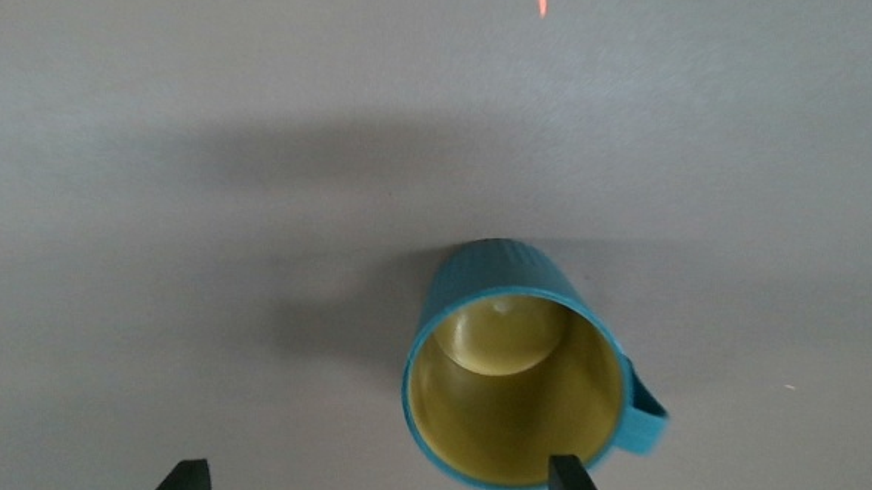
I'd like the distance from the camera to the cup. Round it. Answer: roughly 30 cm
